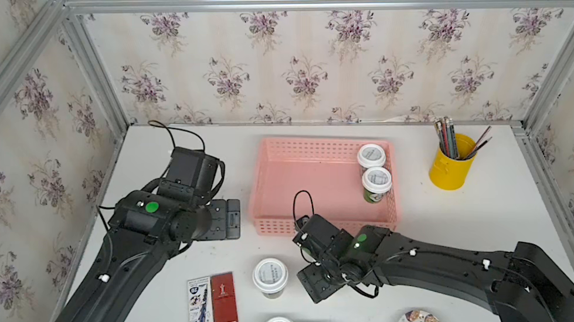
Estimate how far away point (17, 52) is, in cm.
80.7
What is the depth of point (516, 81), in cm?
117.7
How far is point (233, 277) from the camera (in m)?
0.930
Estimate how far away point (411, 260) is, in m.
0.567
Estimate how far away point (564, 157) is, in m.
1.138
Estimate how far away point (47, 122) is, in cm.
93.5
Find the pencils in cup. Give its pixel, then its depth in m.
(447, 134), 1.010 m
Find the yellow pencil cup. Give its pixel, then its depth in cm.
(445, 173), 103.0 cm
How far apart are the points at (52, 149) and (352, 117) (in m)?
0.766
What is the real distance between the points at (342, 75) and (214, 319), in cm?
68.3
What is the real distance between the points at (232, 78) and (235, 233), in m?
0.575
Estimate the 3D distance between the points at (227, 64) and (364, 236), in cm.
68.1
